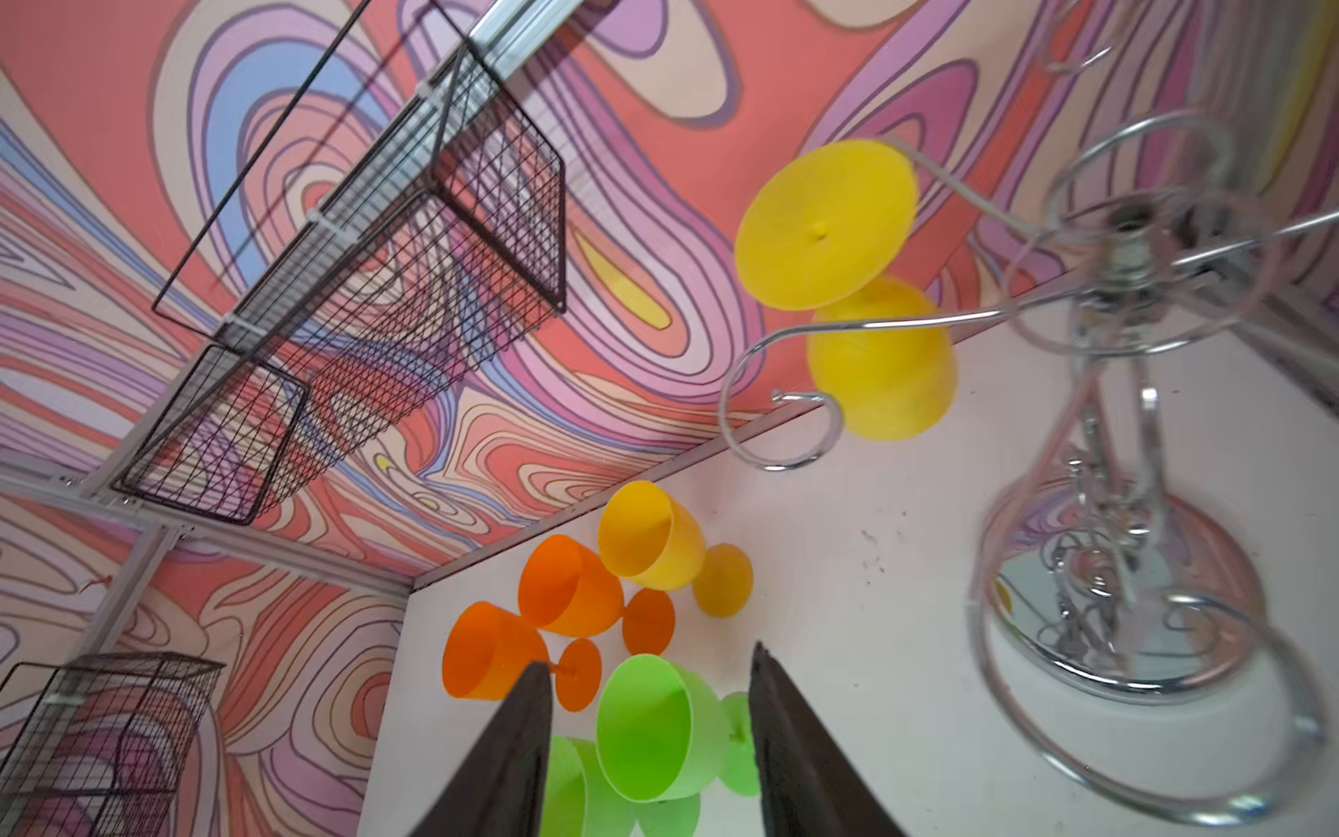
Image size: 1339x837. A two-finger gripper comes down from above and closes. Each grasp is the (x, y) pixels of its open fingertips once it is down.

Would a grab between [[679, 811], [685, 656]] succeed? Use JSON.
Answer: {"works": true}

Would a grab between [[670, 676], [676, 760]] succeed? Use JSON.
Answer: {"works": false, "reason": "too_narrow"}

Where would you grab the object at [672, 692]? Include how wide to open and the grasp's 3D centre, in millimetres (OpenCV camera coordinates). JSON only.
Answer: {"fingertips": [[679, 653], [681, 808]], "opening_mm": 90, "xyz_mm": [28, 209, 341]}

